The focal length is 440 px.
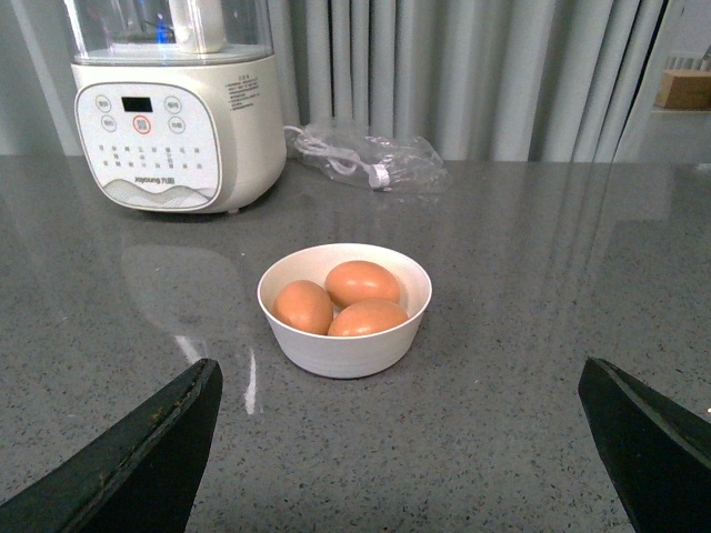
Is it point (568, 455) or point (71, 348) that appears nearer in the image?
point (568, 455)

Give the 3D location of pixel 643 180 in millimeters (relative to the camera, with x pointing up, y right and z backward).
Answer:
(134, 419, -639)

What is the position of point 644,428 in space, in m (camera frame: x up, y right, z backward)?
(-0.029, 0.053, -0.080)

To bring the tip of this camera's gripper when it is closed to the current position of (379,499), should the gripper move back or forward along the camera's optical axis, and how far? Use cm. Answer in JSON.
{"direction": "forward", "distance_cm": 12.1}

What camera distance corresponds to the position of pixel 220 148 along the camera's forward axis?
0.452m

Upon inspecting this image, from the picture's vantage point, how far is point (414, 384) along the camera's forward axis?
0.288 m

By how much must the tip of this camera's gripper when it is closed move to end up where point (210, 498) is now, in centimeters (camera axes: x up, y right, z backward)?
(-9.2, -8.1, -12.1)

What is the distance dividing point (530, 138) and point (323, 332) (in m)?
0.580

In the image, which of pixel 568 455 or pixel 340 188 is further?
pixel 340 188

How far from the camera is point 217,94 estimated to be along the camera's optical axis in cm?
43.7

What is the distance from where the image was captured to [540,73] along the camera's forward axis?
65.4cm

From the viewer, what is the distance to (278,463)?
0.238m

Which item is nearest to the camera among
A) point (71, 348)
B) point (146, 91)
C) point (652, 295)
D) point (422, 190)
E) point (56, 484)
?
point (56, 484)

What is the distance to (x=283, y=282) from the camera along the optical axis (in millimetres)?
328

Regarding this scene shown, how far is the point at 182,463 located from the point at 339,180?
576mm

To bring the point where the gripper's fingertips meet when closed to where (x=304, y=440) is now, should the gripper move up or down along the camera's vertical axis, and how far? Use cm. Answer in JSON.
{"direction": "down", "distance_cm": 7.4}

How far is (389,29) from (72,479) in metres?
0.680

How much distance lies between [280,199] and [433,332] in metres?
0.317

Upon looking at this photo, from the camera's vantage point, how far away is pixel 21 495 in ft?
0.198

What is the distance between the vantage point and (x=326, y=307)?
0.997ft

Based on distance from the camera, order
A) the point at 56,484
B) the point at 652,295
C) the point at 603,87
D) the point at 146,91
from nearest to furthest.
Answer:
the point at 56,484, the point at 652,295, the point at 146,91, the point at 603,87

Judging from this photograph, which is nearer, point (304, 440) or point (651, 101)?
point (304, 440)

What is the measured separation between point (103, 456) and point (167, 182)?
0.452 meters

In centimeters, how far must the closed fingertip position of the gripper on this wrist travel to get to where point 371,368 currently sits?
18.9

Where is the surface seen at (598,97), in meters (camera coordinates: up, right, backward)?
(0.265, 0.366, -0.664)

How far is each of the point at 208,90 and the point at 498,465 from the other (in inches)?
16.07

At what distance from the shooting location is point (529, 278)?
15.95 inches
